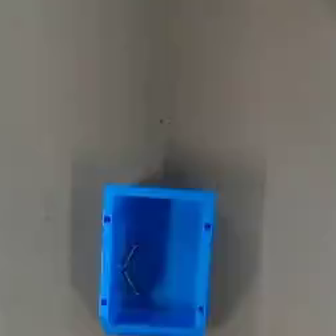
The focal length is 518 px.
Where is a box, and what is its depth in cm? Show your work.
Pixel: (108, 276)
Edge pixels: (101, 259), (211, 266)
Apparent size = √((211 − 101)² + (266 − 259)²) = 110 px
Real size ≈ 11.4 cm
Distance from the camera = focal length × real size ÷ apparent size = 518 × 11.4 ÷ 110 = 53.7 cm
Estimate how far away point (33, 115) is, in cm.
59.1
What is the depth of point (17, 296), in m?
0.622
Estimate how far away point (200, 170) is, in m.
0.595
